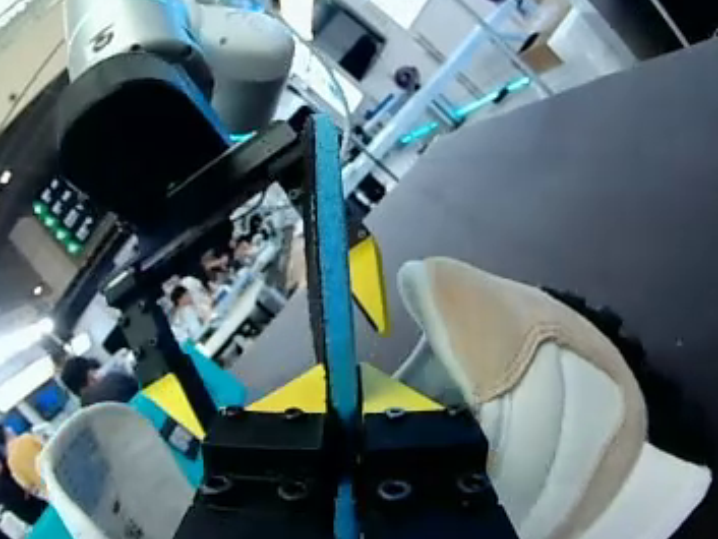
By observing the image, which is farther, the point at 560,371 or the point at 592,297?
the point at 592,297

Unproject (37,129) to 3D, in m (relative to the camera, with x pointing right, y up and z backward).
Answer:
(-4.306, 1.692, -4.343)

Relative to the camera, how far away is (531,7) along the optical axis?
2.175 meters

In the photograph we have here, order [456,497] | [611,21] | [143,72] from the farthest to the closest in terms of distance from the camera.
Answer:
[611,21] > [143,72] > [456,497]

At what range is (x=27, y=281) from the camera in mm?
5125

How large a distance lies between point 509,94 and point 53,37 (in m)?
5.336

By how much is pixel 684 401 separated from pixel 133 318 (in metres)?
0.248

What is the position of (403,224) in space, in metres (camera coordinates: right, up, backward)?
(0.073, 0.072, -0.693)

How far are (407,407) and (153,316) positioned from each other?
147 mm

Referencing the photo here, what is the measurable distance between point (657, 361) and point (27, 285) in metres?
7.164

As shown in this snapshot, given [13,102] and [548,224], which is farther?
[13,102]

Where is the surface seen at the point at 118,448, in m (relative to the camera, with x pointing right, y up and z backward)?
(-0.086, -0.069, -0.131)

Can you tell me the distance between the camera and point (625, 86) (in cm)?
33.2

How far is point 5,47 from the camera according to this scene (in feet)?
11.435

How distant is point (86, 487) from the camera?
10.5cm

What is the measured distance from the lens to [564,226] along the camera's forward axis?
29.1cm

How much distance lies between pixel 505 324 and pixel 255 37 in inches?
12.84

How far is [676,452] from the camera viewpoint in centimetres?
11.6

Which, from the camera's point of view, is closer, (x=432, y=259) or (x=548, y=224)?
(x=432, y=259)

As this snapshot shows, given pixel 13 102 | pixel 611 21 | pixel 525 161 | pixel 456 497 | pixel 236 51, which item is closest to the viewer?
pixel 456 497

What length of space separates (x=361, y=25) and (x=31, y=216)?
17.929 feet

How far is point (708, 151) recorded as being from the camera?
188mm

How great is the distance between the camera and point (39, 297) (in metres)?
5.255
